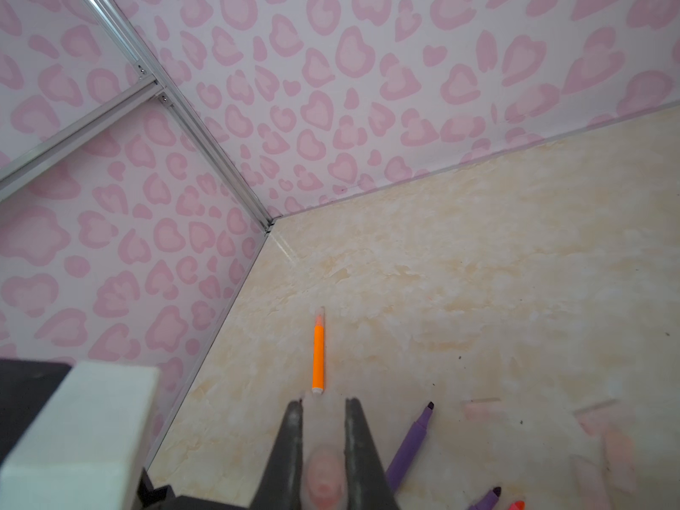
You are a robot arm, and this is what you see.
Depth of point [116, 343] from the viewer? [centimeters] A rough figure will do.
Somewhere near 49cm.
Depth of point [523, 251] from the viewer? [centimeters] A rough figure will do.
Somewhere near 39cm.
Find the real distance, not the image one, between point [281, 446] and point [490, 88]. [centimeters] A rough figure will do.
Close to 59cm.
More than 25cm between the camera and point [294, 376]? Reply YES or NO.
YES
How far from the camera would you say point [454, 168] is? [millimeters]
Estimated at 592mm.
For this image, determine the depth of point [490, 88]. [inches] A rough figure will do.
Its depth is about 20in.
